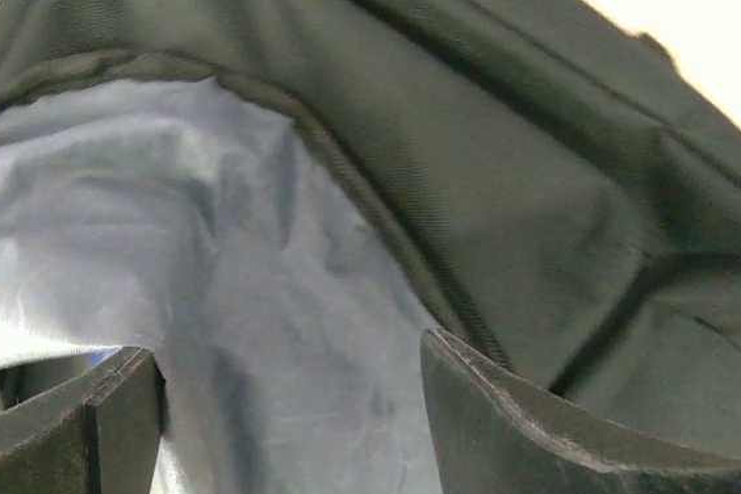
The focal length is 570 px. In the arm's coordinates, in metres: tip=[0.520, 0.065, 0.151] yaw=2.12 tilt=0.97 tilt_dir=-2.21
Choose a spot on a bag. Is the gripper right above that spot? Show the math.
Bag: pixel (367, 212)
Where the gripper would land: (404, 315)
Offset right in the image ≈ -0.015 m
Offset up in the image ≈ 0.041 m
Image right, in the arm's axes = (cos(yaw), sin(yaw)) = (cos(2.12), sin(2.12)) = (-0.522, 0.853)
Image up, in the arm's axes = (-sin(yaw), cos(yaw)) = (-0.853, -0.522)
Move = offset right · image right + offset up · image up = -0.015 · (-0.522, 0.853) + 0.041 · (-0.853, -0.522) = (-0.027, -0.034) m
New position = tip + move = (0.520, 0.065) + (-0.027, -0.034) = (0.493, 0.031) m
Length of the move = √((-0.027)² + (-0.034)²) = 0.043 m
Lined up (within 0.02 m)? 0.043 ≥ 0.02, so no
